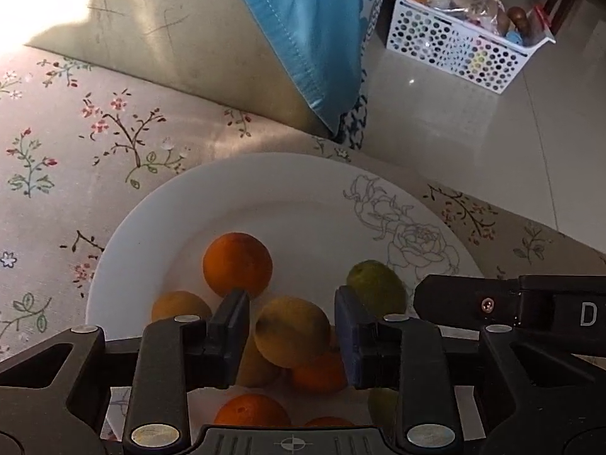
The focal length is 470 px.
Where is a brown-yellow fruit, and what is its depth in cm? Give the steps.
Location: (179, 302)
Edges: (152, 306), (207, 304)
Size in the image = √((207 − 152)² + (306 − 304)²) = 55 px
Actual size ≈ 2.3 cm
Depth = focal length × actual size ÷ size in the image = 470 × 2.3 ÷ 55 = 19.7 cm
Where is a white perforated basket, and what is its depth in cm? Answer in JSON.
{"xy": [456, 46], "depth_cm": 109.4}
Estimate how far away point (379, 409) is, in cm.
17.7
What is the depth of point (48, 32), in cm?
30.0
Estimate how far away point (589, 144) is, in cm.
116.8
